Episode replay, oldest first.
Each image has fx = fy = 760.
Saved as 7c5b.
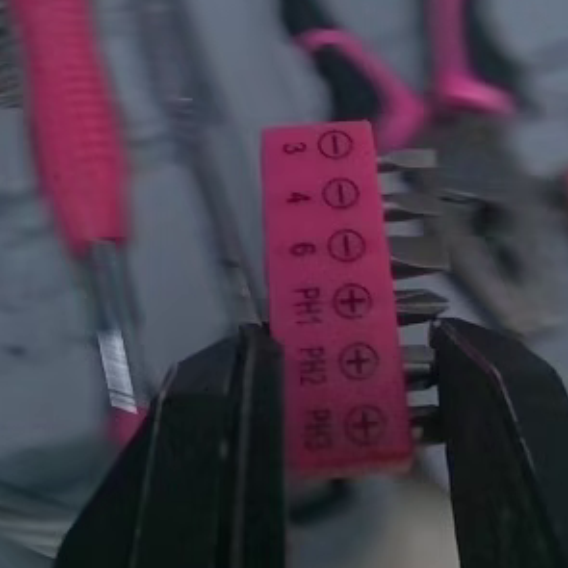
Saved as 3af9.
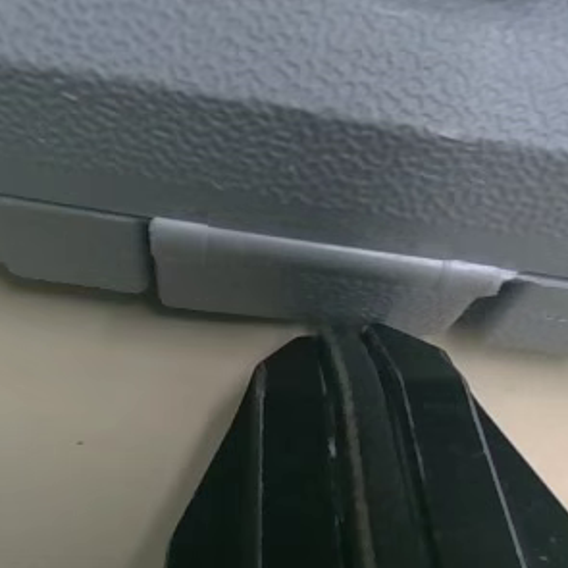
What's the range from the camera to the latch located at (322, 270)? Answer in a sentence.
Its depth is about 0.080 meters.
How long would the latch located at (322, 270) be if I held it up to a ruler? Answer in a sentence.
It's about 0.035 meters long.
